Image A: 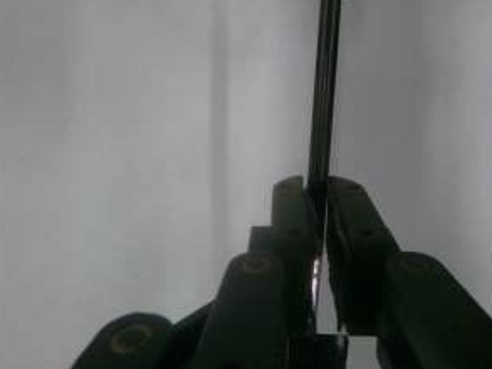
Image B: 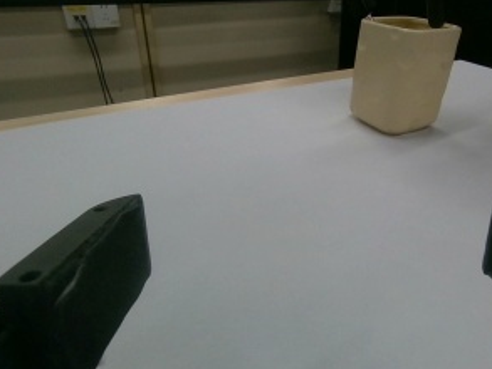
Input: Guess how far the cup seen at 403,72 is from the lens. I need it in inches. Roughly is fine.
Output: 13 inches
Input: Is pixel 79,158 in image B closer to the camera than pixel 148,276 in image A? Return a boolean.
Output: False
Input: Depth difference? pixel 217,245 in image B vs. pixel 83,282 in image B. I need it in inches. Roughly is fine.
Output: 7 inches
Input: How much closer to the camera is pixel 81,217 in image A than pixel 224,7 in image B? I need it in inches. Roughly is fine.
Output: 53 inches
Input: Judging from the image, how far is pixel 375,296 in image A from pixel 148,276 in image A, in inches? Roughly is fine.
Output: 4 inches
